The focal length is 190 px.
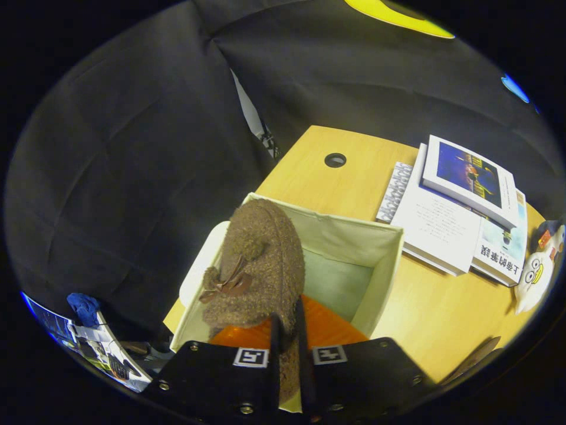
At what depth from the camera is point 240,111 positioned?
0.701 metres

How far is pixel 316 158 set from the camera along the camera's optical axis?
518 mm

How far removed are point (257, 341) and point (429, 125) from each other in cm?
63.3

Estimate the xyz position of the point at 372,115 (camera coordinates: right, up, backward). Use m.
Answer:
(0.266, 0.340, -0.472)

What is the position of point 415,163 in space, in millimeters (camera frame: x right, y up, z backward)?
(270, 118, -317)

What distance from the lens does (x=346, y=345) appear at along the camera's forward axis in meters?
0.063

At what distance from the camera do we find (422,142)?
0.435 m

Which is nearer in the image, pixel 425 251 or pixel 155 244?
pixel 425 251

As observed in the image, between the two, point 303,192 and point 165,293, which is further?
point 165,293

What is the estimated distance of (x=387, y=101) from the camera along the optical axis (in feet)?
1.313

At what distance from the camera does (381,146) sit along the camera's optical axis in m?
0.479

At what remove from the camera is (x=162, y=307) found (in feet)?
2.542

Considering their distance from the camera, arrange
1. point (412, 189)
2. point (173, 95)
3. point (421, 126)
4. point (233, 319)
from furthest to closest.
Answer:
point (173, 95) > point (421, 126) > point (412, 189) > point (233, 319)

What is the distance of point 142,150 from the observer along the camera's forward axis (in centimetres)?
49.2

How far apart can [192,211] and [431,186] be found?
83.3 centimetres

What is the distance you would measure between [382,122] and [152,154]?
752 mm

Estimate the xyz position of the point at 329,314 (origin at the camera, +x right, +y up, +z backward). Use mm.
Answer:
(29, -73, -102)

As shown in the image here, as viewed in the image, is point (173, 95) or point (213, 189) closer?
point (173, 95)

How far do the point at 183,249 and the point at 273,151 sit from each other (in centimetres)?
72.9

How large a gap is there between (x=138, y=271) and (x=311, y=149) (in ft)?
2.859

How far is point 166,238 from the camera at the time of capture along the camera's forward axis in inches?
28.30

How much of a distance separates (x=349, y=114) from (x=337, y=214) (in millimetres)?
393

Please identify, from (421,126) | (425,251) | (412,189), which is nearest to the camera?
(425,251)
